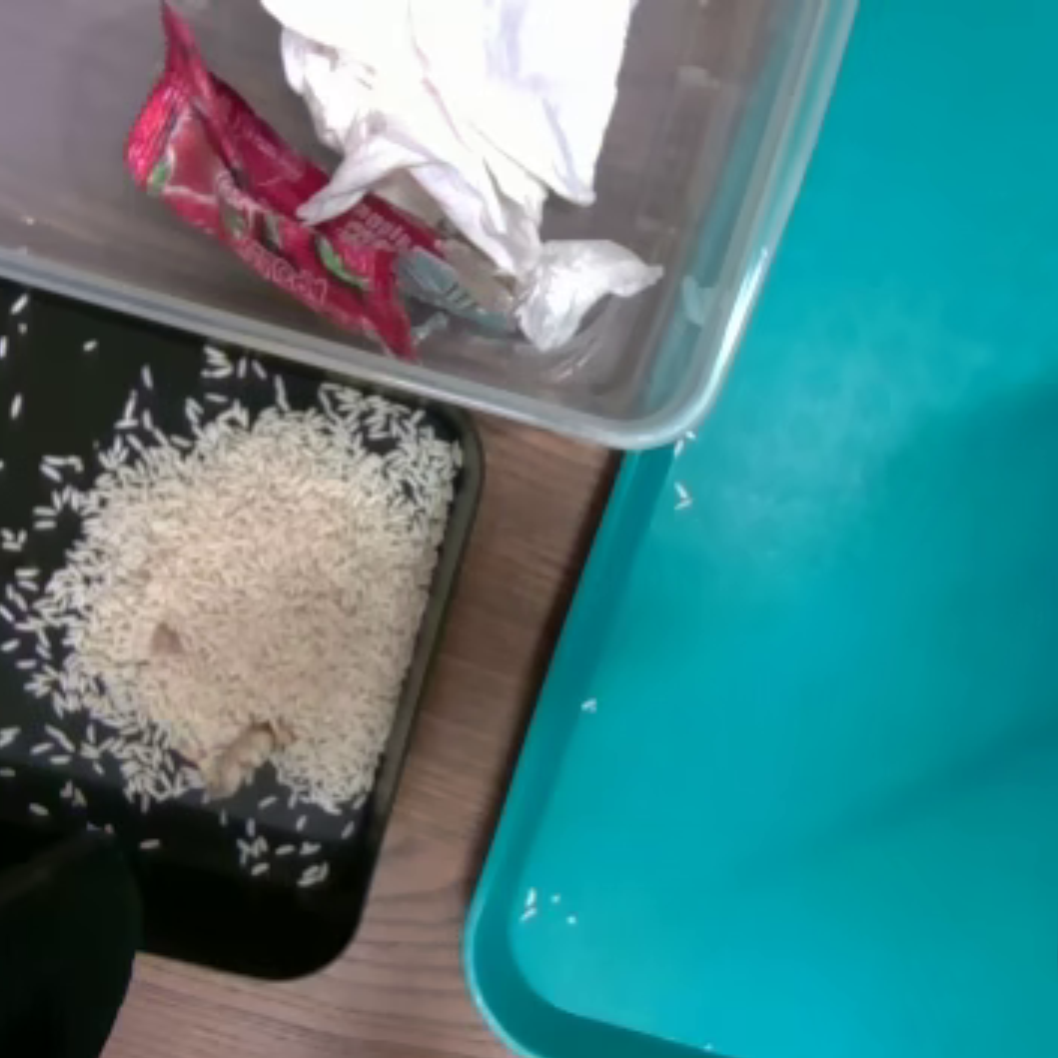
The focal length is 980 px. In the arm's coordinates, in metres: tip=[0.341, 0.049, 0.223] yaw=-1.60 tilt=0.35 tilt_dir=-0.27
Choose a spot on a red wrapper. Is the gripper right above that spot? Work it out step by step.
Red wrapper: at (214, 163)
Where the gripper would land: (546, 566)
Offset right in the picture ≈ -0.088 m
Offset up in the picture ≈ 0.112 m
Picture right, in the arm's axes = (cos(yaw), sin(yaw)) = (cos(-1.60), sin(-1.60)) = (-0.029, -1.000)
Picture up, in the arm's axes = (-sin(yaw), cos(yaw)) = (1.000, -0.029)
Move = offset right × picture right + offset up × picture up = -0.088 × (-0.029, -1.000) + 0.112 × (1.000, -0.029) = (0.115, 0.085) m
Goal = tip + move = (0.341, 0.049) + (0.115, 0.085) = (0.456, 0.134) m
Length of the move = √(0.115² + 0.085²) = 0.143 m
Lined up (within 0.02 m)? 0.143 ≥ 0.02, so no
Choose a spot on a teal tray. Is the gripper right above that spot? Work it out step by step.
Teal tray: at (906, 663)
Where the gripper would land: (546, 566)
Offset right in the picture ≈ 0.123 m
Offset up in the picture ≈ -0.034 m
Picture right, in the arm's axes = (cos(yaw), sin(yaw)) = (cos(-1.60), sin(-1.60)) = (-0.029, -1.000)
Picture up, in the arm's axes = (-sin(yaw), cos(yaw)) = (1.000, -0.029)
Move = offset right × picture right + offset up × picture up = 0.123 × (-0.029, -1.000) + (-0.034) × (1.000, -0.029) = (-0.038, -0.122) m
Goal = tip + move = (0.341, 0.049) + (-0.038, -0.122) = (0.303, -0.073) m
Length of the move = √((-0.038)² + (-0.122)²) = 0.128 m
Lined up (within 0.02 m)? 0.128 ≥ 0.02, so no
